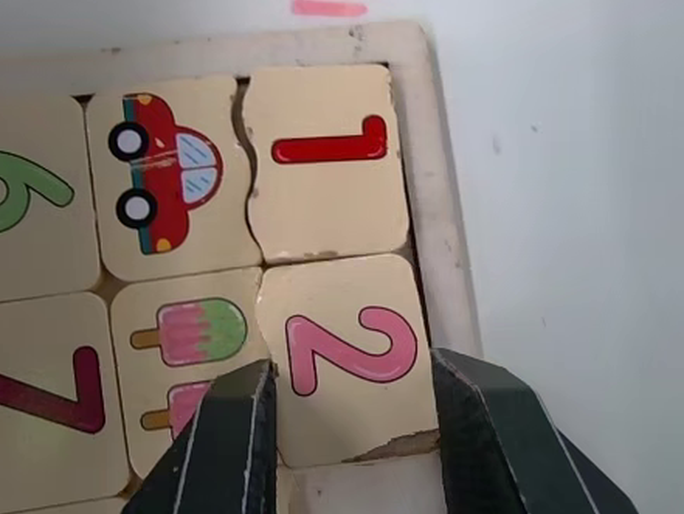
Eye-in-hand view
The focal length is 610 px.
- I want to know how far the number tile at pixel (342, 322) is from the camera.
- approximately 105 millimeters
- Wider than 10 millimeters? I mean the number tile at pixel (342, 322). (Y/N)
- Y
